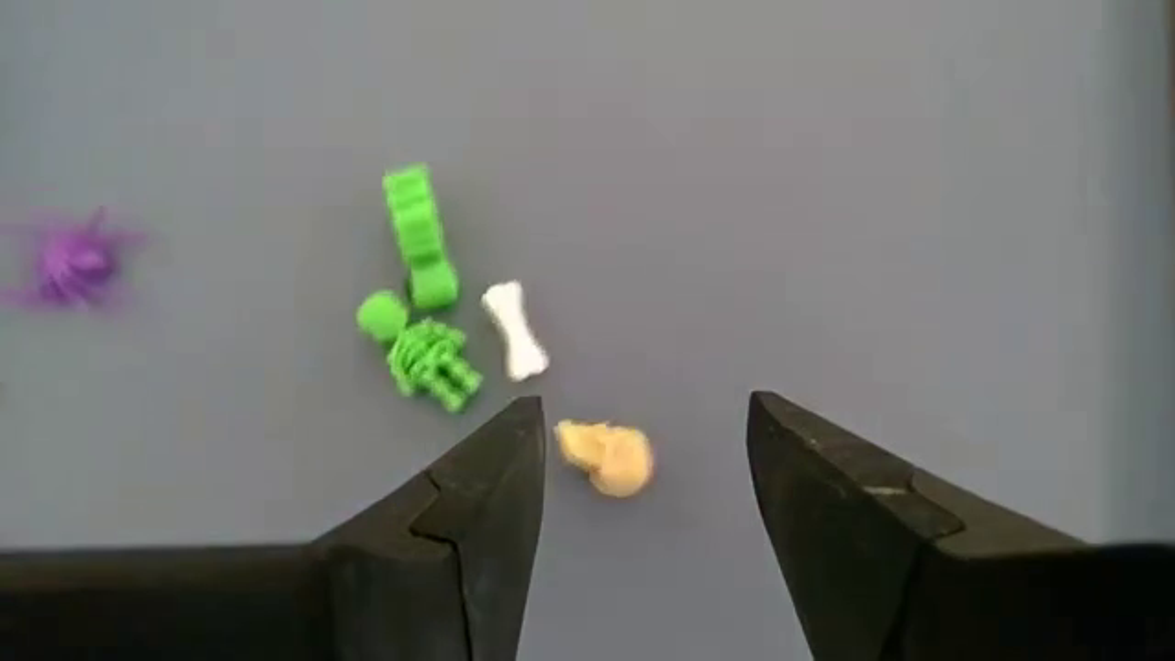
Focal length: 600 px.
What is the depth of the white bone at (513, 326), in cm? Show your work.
True span ≈ 2.5 cm
Opposite edges: (498, 285), (531, 375)
Span in the image = √((531 - 498)² + (375 - 285)²) = 96 px
Depth = focal length × true span / span in the image = 600 × 2.5 / 96 = 15.6 cm
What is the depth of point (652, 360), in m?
0.158
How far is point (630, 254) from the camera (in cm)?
16.4
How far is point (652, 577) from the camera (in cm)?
14.6
